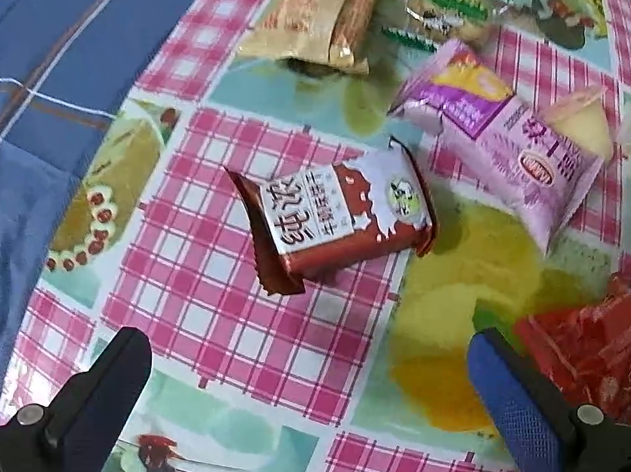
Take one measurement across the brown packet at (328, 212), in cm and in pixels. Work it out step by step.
Real span ≈ 7.4 cm
Edges: (251, 235), (425, 184)
Apparent span = √((425 − 251)² + (235 − 184)²) = 181 px
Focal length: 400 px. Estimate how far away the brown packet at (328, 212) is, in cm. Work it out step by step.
Depth = focal length × real span ÷ apparent span = 400 × 7.4 ÷ 181 = 16.4 cm
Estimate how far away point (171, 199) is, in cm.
18.6
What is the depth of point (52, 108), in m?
0.210
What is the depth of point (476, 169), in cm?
16.3
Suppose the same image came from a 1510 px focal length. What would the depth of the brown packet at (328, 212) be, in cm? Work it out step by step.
Depth = focal length × real span ÷ apparent span = 1510 × 7.4 ÷ 181 = 61.7 cm
